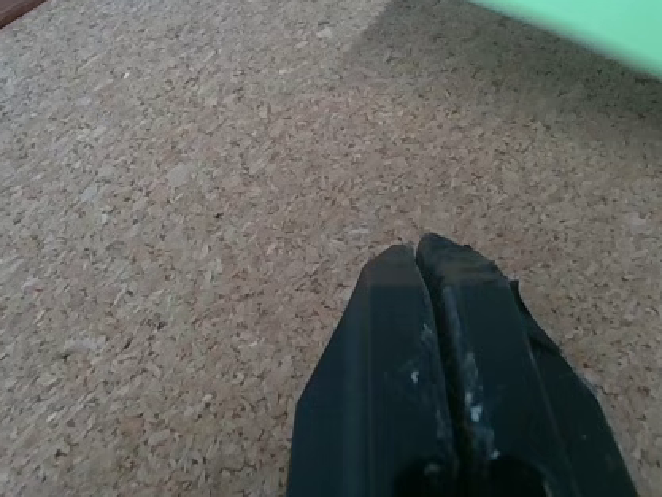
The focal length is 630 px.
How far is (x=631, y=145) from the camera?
0.389 feet

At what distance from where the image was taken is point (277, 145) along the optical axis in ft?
0.42

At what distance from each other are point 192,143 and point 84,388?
0.05m

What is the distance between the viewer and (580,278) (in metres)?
0.10

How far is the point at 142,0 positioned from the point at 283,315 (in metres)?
0.11

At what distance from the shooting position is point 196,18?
160 mm

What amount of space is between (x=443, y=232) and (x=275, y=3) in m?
0.09

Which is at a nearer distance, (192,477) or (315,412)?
(315,412)

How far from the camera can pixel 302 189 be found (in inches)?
4.75

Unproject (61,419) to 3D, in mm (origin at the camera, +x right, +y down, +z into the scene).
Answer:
(-41, 26, 98)

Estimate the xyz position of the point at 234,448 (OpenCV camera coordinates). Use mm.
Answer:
(-14, 29, 92)

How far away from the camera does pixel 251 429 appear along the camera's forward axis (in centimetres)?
9.4

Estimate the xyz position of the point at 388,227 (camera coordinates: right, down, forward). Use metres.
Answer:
(0.010, -0.004, 0.113)

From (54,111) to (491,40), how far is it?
0.10 m

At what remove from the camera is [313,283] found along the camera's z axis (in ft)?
0.35

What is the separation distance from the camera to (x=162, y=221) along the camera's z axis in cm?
12.0

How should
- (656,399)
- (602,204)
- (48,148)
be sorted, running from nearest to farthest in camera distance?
(656,399) < (602,204) < (48,148)

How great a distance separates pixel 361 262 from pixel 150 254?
0.04 m

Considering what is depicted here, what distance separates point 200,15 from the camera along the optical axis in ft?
0.53

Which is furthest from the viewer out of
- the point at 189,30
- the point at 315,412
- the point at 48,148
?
the point at 189,30

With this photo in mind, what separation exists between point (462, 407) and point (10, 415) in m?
0.07

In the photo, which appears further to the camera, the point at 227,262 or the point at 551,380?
the point at 227,262

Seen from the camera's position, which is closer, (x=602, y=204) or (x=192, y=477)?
(x=192, y=477)
